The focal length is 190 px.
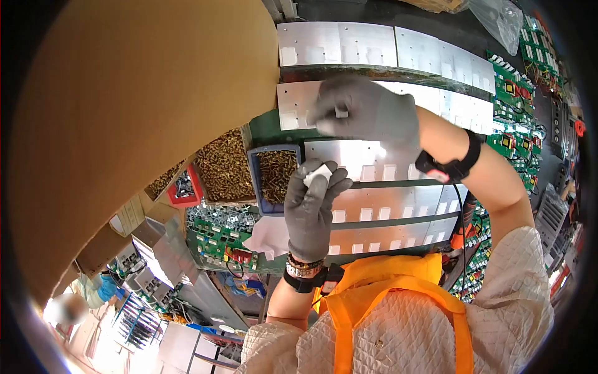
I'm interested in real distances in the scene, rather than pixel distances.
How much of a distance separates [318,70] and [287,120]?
4.51 inches

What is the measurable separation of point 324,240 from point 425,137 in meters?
0.205

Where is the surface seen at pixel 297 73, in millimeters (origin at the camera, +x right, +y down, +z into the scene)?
(-3, -197, 316)

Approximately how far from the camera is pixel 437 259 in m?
0.425

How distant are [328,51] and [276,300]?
1.555ft

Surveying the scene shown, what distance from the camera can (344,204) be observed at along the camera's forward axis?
50.1 centimetres

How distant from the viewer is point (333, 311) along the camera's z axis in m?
0.228

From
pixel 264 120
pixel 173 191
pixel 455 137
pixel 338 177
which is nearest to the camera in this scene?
pixel 455 137

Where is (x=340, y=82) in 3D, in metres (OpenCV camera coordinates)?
(0.048, -0.112, 0.195)

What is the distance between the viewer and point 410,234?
42.3 centimetres

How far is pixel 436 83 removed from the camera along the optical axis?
290mm

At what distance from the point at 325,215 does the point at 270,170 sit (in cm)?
15.5

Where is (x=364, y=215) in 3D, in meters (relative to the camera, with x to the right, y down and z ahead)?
(0.145, 0.078, 0.403)

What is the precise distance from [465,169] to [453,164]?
1.8cm

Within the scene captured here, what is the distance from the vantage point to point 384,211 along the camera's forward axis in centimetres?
39.8

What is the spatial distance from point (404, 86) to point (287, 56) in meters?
0.217

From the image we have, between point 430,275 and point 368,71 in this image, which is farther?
point 430,275

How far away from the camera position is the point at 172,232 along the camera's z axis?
0.462m

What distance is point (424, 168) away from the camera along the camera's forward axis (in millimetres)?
234

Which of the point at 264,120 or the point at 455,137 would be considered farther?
the point at 264,120

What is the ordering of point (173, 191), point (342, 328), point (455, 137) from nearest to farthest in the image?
point (455, 137), point (342, 328), point (173, 191)

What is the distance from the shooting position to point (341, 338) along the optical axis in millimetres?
173
